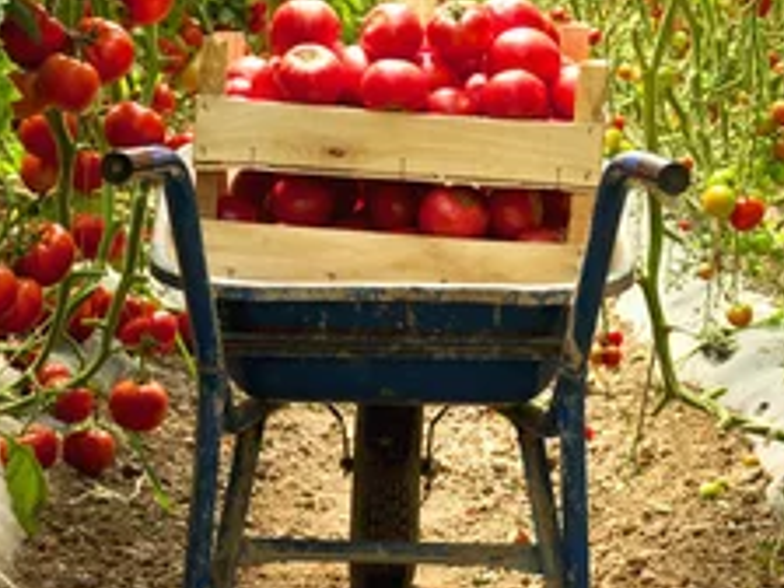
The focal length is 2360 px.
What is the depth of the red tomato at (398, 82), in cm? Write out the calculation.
Edge pixels: (359, 85), (428, 85)
Physical span ≈ 10.7 cm
Apparent span = 428 − 359 = 69 px
Distance = focal length × physical span / apparent span = 2360 × 10.7 / 69 = 366.0 cm
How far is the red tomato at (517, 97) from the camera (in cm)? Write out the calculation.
Edge pixels: (476, 99), (549, 99)
Physical span ≈ 11.5 cm
Apparent span = 549 − 476 = 73 px
Distance = focal length × physical span / apparent span = 2360 × 11.5 / 73 = 371.8 cm
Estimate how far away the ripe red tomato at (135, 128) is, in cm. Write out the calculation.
Edge pixels: (103, 124), (165, 124)
Physical span ≈ 8.9 cm
Apparent span = 165 − 103 = 62 px
Distance = focal length × physical span / apparent span = 2360 × 8.9 / 62 = 338.8 cm
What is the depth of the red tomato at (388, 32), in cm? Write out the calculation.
Edge pixels: (360, 32), (424, 33)
Physical span ≈ 10.5 cm
Apparent span = √((424 − 360)² + (33 − 32)²) = 64 px
Distance = focal length × physical span / apparent span = 2360 × 10.5 / 64 = 387.2 cm
